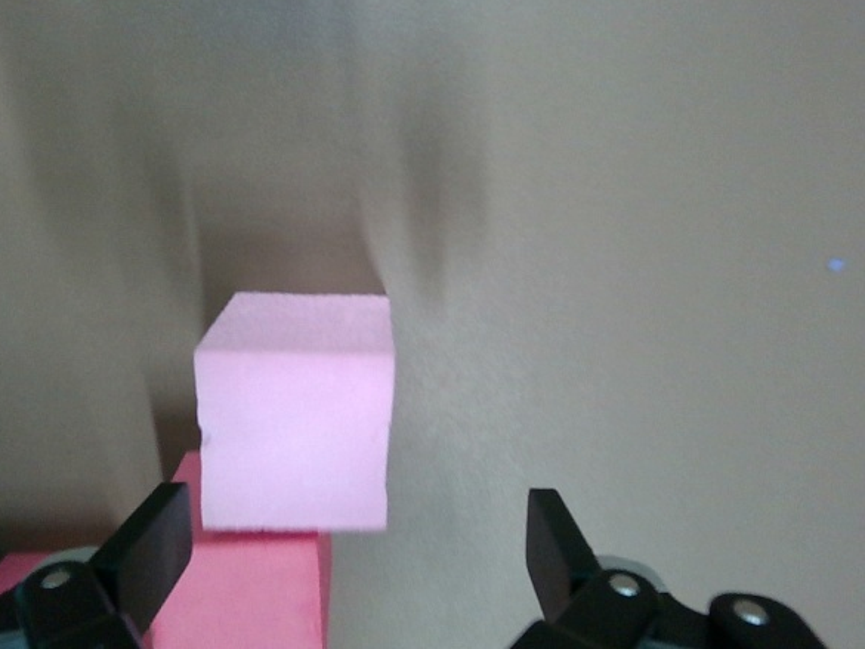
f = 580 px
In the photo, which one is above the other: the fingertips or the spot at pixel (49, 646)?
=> the fingertips
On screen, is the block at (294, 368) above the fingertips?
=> yep
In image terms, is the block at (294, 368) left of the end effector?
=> yep
